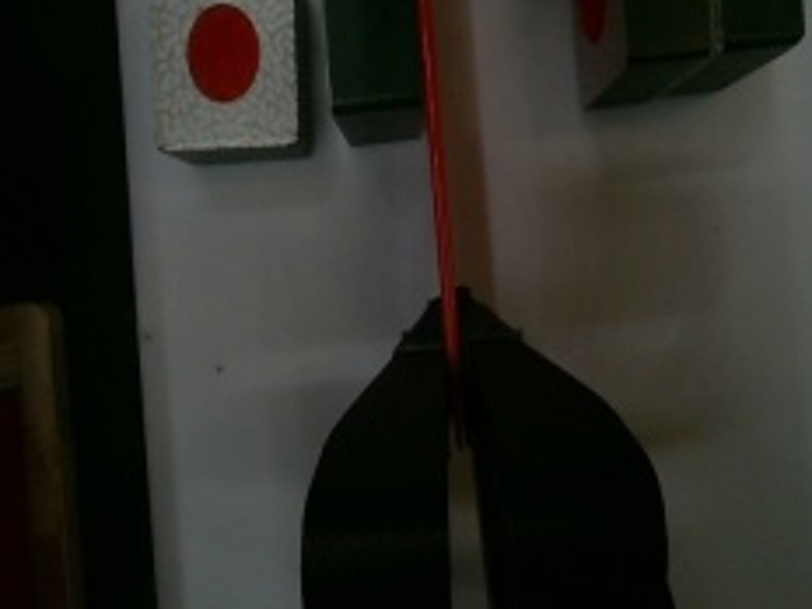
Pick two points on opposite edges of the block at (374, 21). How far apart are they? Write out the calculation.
Physical span ≈ 1.8 cm
Edge pixels: (328, 26), (415, 18)
Apparent span = √((415 − 328)² + (26 − 18)²) = 87 px
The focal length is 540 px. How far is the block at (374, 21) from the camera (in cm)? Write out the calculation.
Distance from the camera = focal length × physical span ÷ apparent span = 540 × 1.8 ÷ 87 = 11.2 cm
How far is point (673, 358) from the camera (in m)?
0.156
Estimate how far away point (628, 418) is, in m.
0.157
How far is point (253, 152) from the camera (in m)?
0.138
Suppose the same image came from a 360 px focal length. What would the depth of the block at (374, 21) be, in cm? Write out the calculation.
Distance from the camera = focal length × physical span ÷ apparent span = 360 × 1.8 ÷ 87 = 7.4 cm
